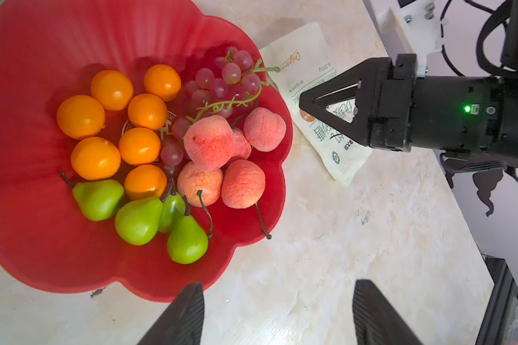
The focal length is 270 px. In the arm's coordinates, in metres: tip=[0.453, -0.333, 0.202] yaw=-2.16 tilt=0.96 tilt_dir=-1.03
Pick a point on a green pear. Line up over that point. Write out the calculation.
Green pear: at (97, 196)
Where the gripper would land: (174, 278)
Error right in the image ≈ -0.060 m
Error up in the image ≈ 0.055 m
Image right, in the arm's axes = (cos(yaw), sin(yaw)) = (cos(-2.16), sin(-2.16)) = (-0.556, -0.831)
Image up, in the arm's axes = (-sin(yaw), cos(yaw)) = (0.831, -0.556)
Move = error right × image right + error up × image up = -0.060 × (-0.556, -0.831) + 0.055 × (0.831, -0.556) = (0.079, 0.019) m
New position = tip + move = (0.453, -0.333) + (0.079, 0.019) = (0.532, -0.314) m
Distance to move = √(0.079² + 0.019²) = 0.081 m
Lined up already (within 0.02 m)? 0.081 ≥ 0.02, so no
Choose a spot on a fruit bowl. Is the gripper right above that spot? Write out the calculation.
Fruit bowl: at (67, 31)
Where the gripper would land: (174, 278)
Error right in the image ≈ -0.103 m
Error up in the image ≈ 0.169 m
Image right, in the arm's axes = (cos(yaw), sin(yaw)) = (cos(-2.16), sin(-2.16)) = (-0.556, -0.831)
Image up, in the arm's axes = (-sin(yaw), cos(yaw)) = (0.831, -0.556)
Move = error right × image right + error up × image up = -0.103 × (-0.556, -0.831) + 0.169 × (0.831, -0.556) = (0.198, -0.008) m
New position = tip + move = (0.453, -0.333) + (0.198, -0.008) = (0.651, -0.341) m
Distance to move = √(0.198² + (-0.008)²) = 0.198 m
Lined up (within 0.02 m)? 0.198 ≥ 0.02, so no
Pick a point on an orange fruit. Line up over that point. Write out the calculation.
Orange fruit: at (80, 111)
Where the gripper would land: (174, 278)
Error right in the image ≈ -0.083 m
Error up in the image ≈ 0.113 m
Image right, in the arm's axes = (cos(yaw), sin(yaw)) = (cos(-2.16), sin(-2.16)) = (-0.556, -0.831)
Image up, in the arm's axes = (-sin(yaw), cos(yaw)) = (0.831, -0.556)
Move = error right × image right + error up × image up = -0.083 × (-0.556, -0.831) + 0.113 × (0.831, -0.556) = (0.140, 0.006) m
New position = tip + move = (0.453, -0.333) + (0.140, 0.006) = (0.593, -0.327) m
Distance to move = √(0.140² + 0.006²) = 0.140 m
Lined up already (within 0.02 m)? 0.140 ≥ 0.02, so no
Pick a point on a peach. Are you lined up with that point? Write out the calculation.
Peach: at (244, 180)
Where the gripper would land: (174, 278)
Error right in the image ≈ 0.047 m
Error up in the image ≈ 0.074 m
Image right, in the arm's axes = (cos(yaw), sin(yaw)) = (cos(-2.16), sin(-2.16)) = (-0.556, -0.831)
Image up, in the arm's axes = (-sin(yaw), cos(yaw)) = (0.831, -0.556)
Move = error right × image right + error up × image up = 0.047 × (-0.556, -0.831) + 0.074 × (0.831, -0.556) = (0.035, -0.080) m
New position = tip + move = (0.453, -0.333) + (0.035, -0.080) = (0.488, -0.413) m
Distance to move = √(0.035² + (-0.080)²) = 0.087 m
Lined up (within 0.02 m)? 0.087 ≥ 0.02, so no
